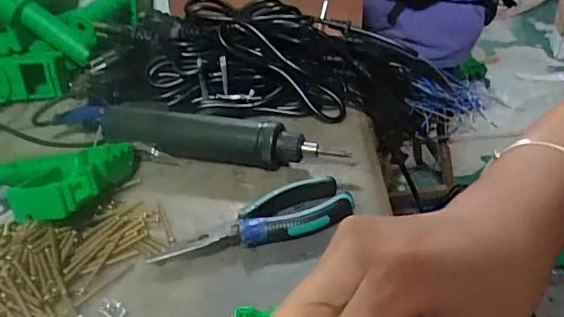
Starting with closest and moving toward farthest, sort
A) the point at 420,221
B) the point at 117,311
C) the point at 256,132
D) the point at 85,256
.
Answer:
1. the point at 420,221
2. the point at 117,311
3. the point at 85,256
4. the point at 256,132

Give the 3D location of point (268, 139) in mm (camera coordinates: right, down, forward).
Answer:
(-12, -17, 434)

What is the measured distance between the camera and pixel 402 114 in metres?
0.59

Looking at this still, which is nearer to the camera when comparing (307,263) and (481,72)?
(307,263)

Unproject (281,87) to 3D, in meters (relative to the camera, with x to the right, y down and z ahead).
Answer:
(-0.001, -0.080, 0.536)

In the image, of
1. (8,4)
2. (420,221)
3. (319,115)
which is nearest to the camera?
(420,221)

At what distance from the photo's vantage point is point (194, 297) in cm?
33.5

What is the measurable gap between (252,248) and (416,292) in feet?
0.70

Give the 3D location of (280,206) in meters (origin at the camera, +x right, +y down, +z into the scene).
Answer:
(-0.001, 0.040, 0.401)

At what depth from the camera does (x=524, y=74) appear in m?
2.33

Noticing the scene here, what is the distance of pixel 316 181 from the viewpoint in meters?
0.40

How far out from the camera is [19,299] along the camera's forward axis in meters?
0.33

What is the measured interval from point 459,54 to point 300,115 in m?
0.85

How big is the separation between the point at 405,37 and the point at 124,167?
88.3 cm

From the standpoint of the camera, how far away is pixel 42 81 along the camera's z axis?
621 mm

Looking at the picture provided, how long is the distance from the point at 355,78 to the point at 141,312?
350 millimetres

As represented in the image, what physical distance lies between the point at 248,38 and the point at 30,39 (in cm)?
31.7

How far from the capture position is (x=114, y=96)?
1.806 feet

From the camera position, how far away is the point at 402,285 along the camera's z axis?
0.541 feet

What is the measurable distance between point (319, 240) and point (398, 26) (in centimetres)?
90.3

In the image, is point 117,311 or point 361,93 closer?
point 117,311

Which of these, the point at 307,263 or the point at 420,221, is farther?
the point at 307,263

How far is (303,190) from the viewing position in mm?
403
